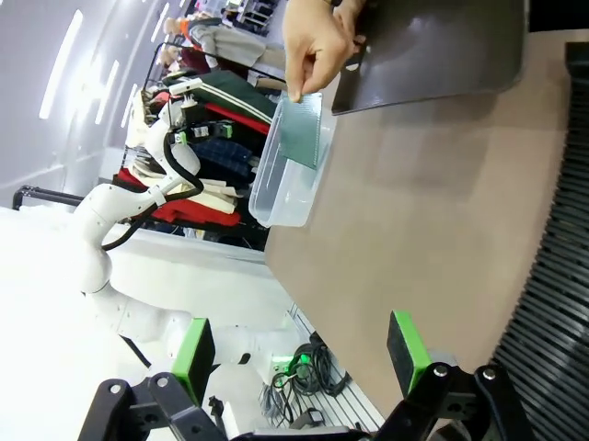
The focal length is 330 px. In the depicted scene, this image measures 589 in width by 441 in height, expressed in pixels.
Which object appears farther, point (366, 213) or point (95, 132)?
point (95, 132)

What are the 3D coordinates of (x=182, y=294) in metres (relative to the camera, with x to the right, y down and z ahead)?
(-0.671, 0.401, 1.886)

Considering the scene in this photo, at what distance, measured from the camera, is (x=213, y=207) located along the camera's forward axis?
6.679 ft

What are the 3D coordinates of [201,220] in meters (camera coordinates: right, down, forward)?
(-0.626, -0.044, 2.163)

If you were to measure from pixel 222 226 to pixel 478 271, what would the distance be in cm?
206.0

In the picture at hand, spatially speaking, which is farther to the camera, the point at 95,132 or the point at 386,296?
the point at 95,132

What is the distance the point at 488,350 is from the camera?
1.038 ft

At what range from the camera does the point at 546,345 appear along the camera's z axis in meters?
0.24

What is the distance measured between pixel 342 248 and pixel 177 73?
1615mm

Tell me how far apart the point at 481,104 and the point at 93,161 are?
5.86 meters

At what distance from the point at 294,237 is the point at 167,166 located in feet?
1.22

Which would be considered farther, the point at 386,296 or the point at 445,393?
the point at 386,296

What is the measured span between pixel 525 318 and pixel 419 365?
0.26 m

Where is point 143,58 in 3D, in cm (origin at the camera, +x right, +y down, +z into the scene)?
(-309.5, -346.0, 567.4)

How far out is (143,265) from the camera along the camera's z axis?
1.81 m

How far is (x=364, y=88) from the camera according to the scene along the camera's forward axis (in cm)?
51.3

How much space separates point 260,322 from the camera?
206.6 cm

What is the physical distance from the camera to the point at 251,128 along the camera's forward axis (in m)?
1.83

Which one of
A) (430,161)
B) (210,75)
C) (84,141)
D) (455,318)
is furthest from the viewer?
(84,141)

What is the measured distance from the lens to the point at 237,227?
230.3 cm

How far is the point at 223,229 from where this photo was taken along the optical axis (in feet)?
7.58

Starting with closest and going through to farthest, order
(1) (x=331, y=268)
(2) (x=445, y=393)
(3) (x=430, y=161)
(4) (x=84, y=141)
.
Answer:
(2) (x=445, y=393) → (3) (x=430, y=161) → (1) (x=331, y=268) → (4) (x=84, y=141)

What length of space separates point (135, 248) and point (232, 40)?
83.47 inches
